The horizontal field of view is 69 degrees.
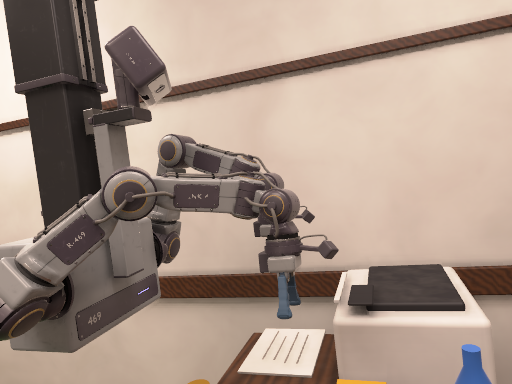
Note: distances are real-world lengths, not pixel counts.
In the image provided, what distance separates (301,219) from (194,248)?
19.58 inches

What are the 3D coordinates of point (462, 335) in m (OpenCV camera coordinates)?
(0.448, 0.311, 0.810)

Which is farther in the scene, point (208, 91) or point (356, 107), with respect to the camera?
point (208, 91)

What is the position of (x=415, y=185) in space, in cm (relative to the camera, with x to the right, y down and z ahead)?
(57.3, -2.3, 134.2)

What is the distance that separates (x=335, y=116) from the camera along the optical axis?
4.619 feet

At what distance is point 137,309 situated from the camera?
85.4 cm

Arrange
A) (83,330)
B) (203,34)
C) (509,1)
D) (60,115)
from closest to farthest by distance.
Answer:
(83,330)
(60,115)
(509,1)
(203,34)

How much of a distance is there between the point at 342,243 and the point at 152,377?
111.5 cm

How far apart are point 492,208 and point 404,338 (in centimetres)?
69.1

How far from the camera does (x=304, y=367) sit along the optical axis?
101.8 centimetres

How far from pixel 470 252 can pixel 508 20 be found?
772 millimetres

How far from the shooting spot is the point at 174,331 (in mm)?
1705

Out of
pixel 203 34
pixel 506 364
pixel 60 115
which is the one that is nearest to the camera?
pixel 60 115

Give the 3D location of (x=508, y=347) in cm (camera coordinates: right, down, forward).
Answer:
(87.5, 53.9, 129.2)

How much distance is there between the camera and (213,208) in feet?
2.177

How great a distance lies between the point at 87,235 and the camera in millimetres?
603

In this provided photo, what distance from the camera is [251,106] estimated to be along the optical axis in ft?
4.940

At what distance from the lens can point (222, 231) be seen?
1.590 m

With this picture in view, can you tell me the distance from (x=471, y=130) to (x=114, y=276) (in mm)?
1207

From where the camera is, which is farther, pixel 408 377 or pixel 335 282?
pixel 335 282

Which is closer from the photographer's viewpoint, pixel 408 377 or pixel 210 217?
pixel 408 377

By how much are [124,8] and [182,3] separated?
288 millimetres

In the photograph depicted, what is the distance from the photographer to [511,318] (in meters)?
1.282
